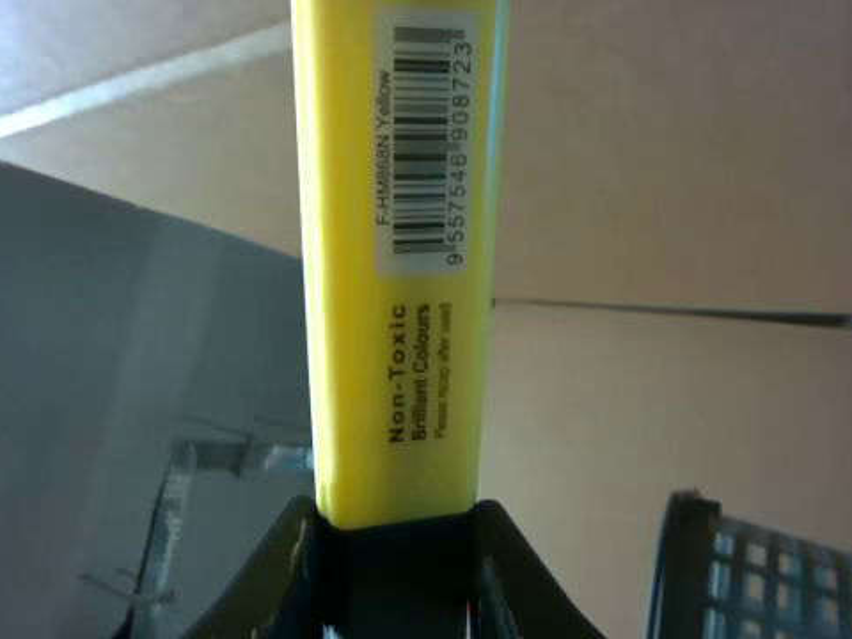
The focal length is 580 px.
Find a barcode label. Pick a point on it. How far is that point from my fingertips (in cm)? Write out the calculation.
Where the fingertips would meet: at (403, 529), depth ≈ 9.5 cm
Barcode label: at (423, 36), depth ≈ 6.8 cm
Forward = object depth - fingertip depth = 6.8 - 9.5 = -2.7 cm
Right of the fingertips ≈ 0.2 cm
Down from the fingertips ≈ -6.8 cm
Total distance = √(forward² + right² + down²) = √((-2.7)² + 0.2² + (-6.8)²) = 7.3 cm
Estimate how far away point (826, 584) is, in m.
0.45
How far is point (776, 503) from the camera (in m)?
0.60
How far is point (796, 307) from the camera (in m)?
0.47
